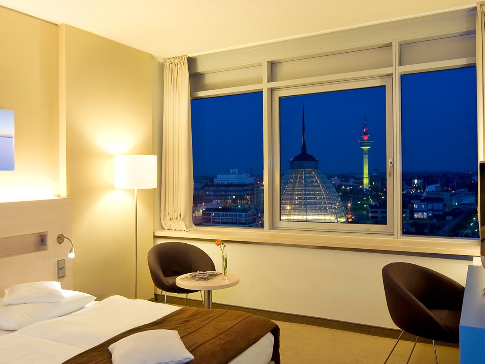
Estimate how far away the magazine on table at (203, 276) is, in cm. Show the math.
Endpoints: (181, 275), (219, 275)
Real size ~ 33.4 cm
Size in pixels = 219 - 181 = 38 px
Focal length ~ 460 px
Distance from the camera = focal length * real size / size in pixels = 460 * 33.4 / 38 = 404.3 cm
